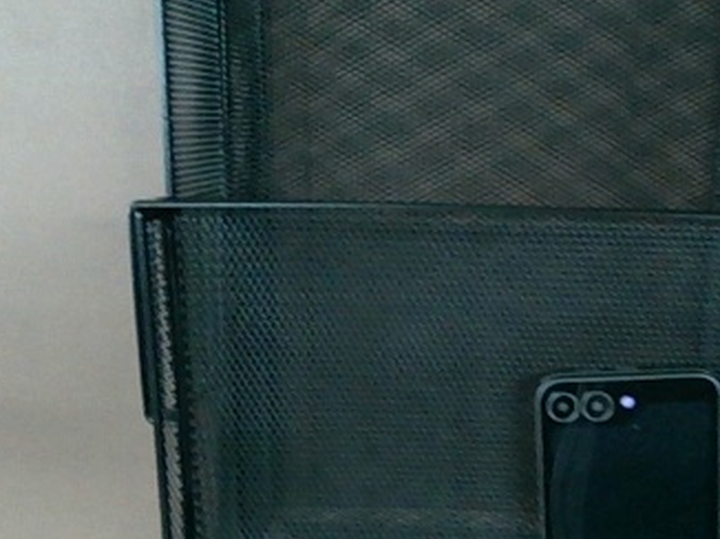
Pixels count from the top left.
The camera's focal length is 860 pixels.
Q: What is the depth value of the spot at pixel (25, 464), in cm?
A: 51.6 cm.
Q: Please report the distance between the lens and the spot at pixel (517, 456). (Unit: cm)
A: Estimated at 46.2 cm.
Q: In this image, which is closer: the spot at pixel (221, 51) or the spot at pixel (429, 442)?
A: Closer: the spot at pixel (221, 51)
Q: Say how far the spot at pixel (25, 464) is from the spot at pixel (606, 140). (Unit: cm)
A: ~37.7 cm
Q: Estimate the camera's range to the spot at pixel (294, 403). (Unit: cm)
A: Roughly 47.9 cm.
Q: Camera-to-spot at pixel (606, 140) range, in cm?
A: Depth: 43.6 cm.
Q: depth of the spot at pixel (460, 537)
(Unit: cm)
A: About 47.1 cm from the camera.
